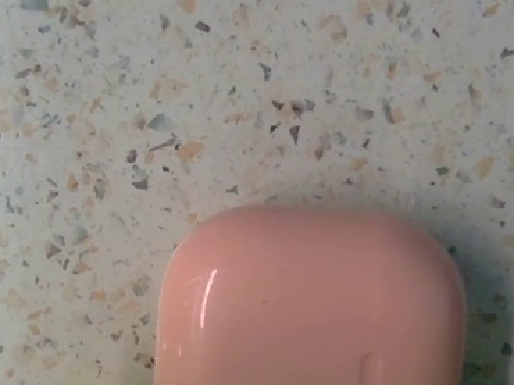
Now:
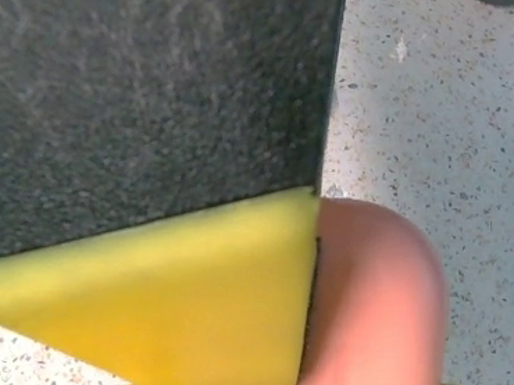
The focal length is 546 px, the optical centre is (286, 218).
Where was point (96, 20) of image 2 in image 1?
out of view
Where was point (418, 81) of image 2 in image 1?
out of view
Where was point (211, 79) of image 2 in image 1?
moved
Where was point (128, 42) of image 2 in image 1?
out of view
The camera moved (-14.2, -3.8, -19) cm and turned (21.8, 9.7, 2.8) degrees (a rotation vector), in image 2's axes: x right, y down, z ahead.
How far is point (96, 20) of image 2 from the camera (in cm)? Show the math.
Match in image 1: out of view, so can't triangulate
Depth by eye ≈ 4.1 cm
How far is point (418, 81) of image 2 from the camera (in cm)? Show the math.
Match in image 1: out of view, so can't triangulate
Depth by eye ≈ 31.0 cm
